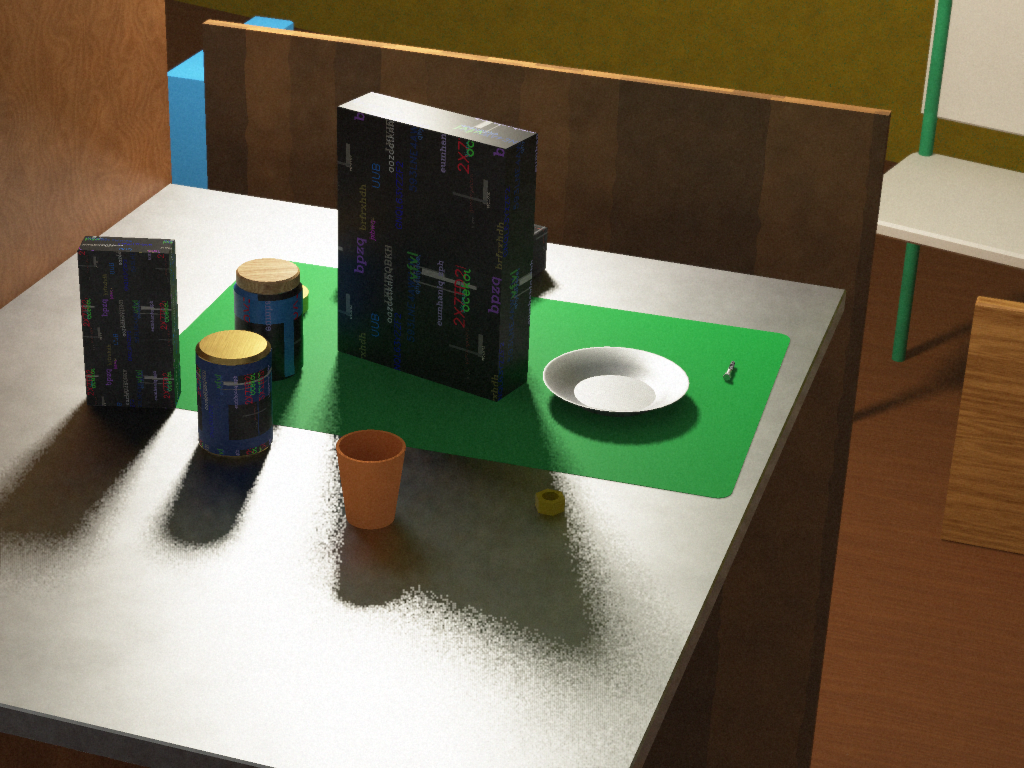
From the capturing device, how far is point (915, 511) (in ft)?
12.444

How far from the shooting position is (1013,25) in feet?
13.032

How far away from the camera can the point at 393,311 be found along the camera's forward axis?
2210 mm

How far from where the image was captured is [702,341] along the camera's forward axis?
2.332m

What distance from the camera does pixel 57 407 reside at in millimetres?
2134

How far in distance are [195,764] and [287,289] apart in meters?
0.665

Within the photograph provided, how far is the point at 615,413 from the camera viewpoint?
2144 mm

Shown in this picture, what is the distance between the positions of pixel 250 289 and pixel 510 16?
12.755 ft

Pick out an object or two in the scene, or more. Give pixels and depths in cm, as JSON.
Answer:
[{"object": "plate", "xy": [615, 380], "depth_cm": 222.6}, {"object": "can", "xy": [234, 393], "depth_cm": 201.3}]

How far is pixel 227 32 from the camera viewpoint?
9.001ft

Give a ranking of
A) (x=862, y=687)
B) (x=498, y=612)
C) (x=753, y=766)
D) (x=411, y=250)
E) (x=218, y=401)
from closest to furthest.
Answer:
(x=498, y=612) < (x=218, y=401) < (x=411, y=250) < (x=753, y=766) < (x=862, y=687)

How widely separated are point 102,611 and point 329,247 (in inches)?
32.96

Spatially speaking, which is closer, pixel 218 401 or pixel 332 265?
pixel 218 401

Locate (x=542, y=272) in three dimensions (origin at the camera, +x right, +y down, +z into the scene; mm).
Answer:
(37, -134, 2492)

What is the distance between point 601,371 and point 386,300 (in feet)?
0.804

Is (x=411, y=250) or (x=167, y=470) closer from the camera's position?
(x=167, y=470)

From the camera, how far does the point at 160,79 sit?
103.91 inches

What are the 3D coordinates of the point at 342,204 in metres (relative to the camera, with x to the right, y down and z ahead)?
(-0.180, -0.191, 2.194)
